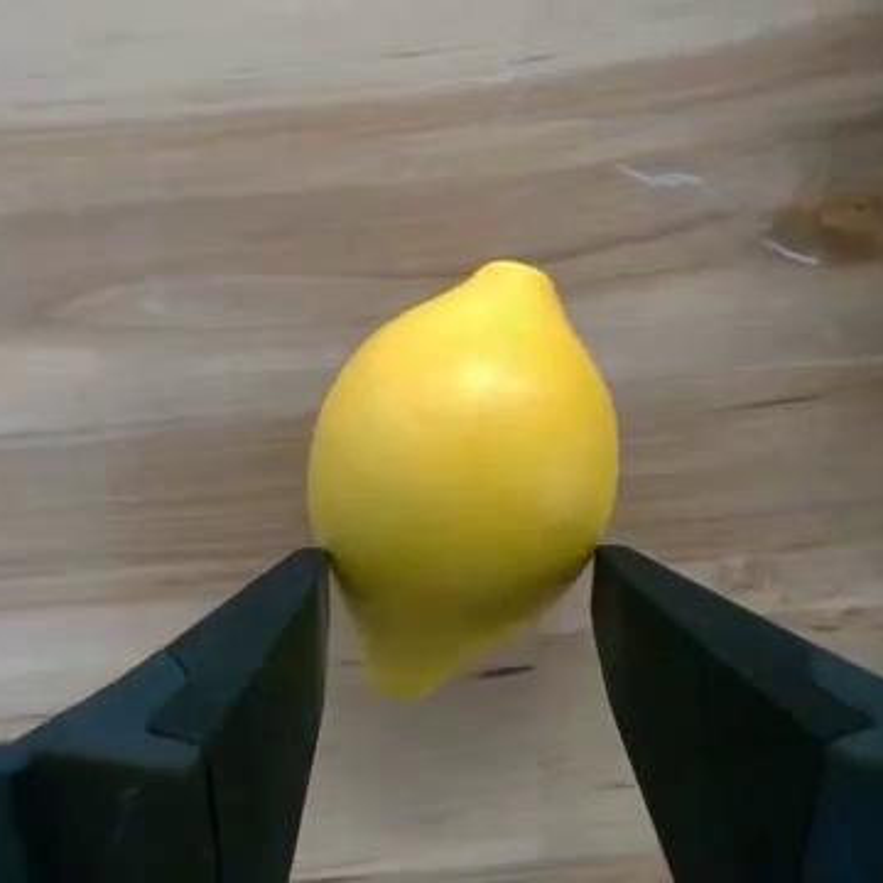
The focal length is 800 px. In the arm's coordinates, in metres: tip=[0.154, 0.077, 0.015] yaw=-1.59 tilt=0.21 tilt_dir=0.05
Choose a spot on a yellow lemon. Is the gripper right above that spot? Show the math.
Yellow lemon: pixel (459, 467)
Going straight down, the gripper lands at: (469, 581)
Gap right in the picture ≈ -0.002 m
Gap up in the picture ≈ 0.017 m
Picture right, in the arm's axes = (cos(yaw), sin(yaw)) = (cos(-1.59), sin(-1.59)) = (-0.019, -1.000)
Picture up, in the arm's axes = (-sin(yaw), cos(yaw)) = (1.000, -0.019)
Move = gap right × picture right + gap up × picture up = -0.002 × (-0.019, -1.000) + 0.017 × (1.000, -0.019) = (0.017, 0.002) m
Target = tip + move = (0.154, 0.077) + (0.017, 0.002) = (0.171, 0.079) m
Distance to move = √(0.017² + 0.002²) = 0.017 m
Lined up (within 0.02 m)? 0.017 < 0.02, so yes
